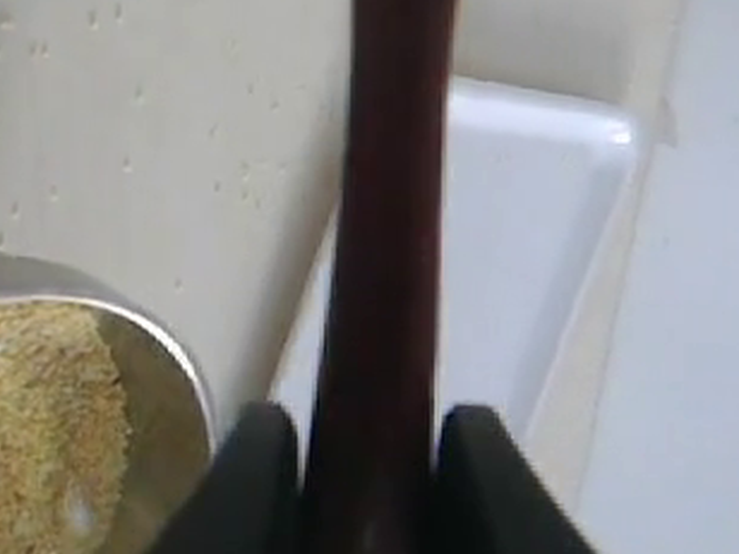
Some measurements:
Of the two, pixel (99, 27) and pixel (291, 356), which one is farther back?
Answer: pixel (291, 356)
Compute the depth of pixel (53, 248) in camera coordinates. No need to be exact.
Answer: 11 inches
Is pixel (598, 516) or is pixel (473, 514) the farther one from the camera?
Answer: pixel (598, 516)
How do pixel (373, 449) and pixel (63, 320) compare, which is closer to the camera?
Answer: pixel (373, 449)
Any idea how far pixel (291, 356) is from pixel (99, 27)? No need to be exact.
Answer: 6 inches
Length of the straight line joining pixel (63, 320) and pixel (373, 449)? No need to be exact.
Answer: 6 inches
